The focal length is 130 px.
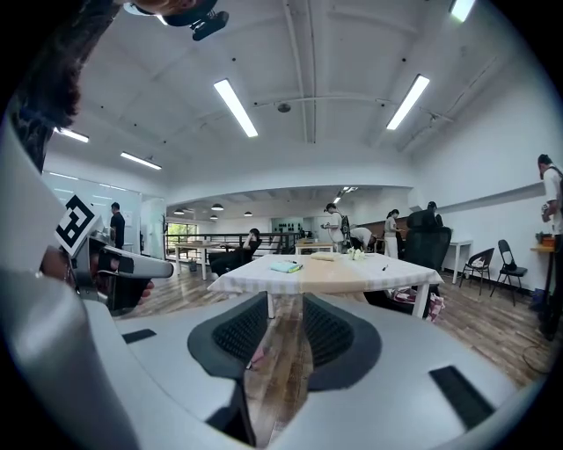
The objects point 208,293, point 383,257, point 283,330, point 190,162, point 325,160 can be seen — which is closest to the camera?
point 383,257

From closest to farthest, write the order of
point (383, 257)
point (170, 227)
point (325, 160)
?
point (383, 257) < point (325, 160) < point (170, 227)

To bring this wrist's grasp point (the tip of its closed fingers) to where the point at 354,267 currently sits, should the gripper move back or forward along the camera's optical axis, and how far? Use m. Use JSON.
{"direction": "forward", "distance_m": 0.718}

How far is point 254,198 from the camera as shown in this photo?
540.2 centimetres

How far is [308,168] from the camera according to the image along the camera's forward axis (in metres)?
3.330

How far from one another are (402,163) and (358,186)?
163.6 cm

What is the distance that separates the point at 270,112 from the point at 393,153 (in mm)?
3527

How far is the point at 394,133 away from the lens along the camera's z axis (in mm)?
2363

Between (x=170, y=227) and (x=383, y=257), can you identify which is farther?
(x=170, y=227)

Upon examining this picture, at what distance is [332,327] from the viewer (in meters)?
0.067

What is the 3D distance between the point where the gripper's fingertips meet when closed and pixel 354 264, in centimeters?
99.3

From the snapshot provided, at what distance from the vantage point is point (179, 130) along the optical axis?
2.511 meters

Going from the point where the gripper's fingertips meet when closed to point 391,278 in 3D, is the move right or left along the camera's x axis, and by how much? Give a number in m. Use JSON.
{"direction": "right", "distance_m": 0.558}

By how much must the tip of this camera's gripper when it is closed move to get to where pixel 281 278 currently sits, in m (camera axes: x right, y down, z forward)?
(-0.008, 0.218, 0.582)

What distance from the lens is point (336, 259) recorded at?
1086 mm

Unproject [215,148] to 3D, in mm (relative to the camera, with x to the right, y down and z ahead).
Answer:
(-2210, -2575, 3616)

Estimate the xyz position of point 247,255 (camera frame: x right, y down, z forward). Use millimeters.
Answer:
(-711, 526, 2470)

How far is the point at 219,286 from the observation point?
70.9cm

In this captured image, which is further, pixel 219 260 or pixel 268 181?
pixel 268 181

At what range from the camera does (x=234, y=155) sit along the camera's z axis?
3.655 m

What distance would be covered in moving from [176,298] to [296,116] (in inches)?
174.09

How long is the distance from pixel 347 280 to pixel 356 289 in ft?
0.216

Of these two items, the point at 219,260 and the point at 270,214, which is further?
the point at 270,214

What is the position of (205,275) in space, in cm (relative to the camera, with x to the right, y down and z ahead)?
(-188.0, 112.9, 278.1)

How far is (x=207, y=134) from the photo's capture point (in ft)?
9.712

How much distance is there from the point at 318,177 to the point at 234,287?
329.2 cm

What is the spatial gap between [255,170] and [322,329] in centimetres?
395.7
